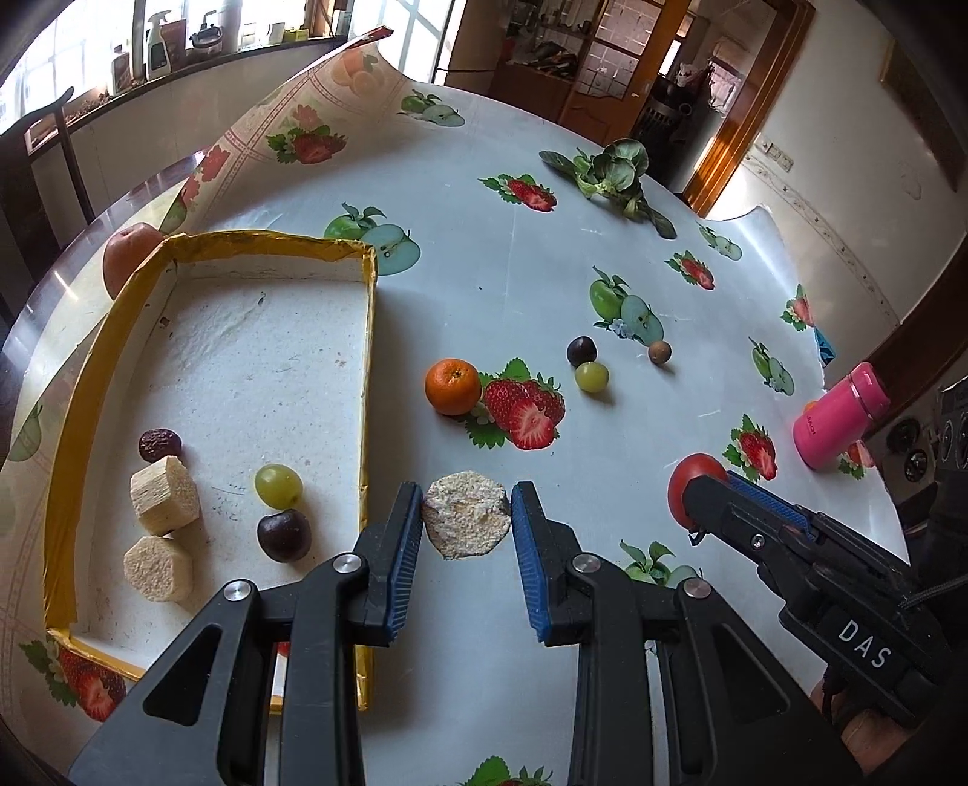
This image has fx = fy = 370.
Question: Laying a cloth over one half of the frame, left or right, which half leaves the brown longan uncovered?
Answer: Left.

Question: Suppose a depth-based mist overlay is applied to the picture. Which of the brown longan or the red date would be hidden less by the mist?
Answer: The red date.

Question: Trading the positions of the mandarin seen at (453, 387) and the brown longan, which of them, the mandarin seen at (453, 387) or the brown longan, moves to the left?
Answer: The brown longan.

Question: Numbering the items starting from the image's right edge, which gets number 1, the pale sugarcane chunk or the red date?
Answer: The pale sugarcane chunk.

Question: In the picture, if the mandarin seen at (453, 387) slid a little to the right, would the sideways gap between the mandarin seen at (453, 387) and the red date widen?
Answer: Yes.

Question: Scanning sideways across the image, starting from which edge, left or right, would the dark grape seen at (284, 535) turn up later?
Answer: Right.

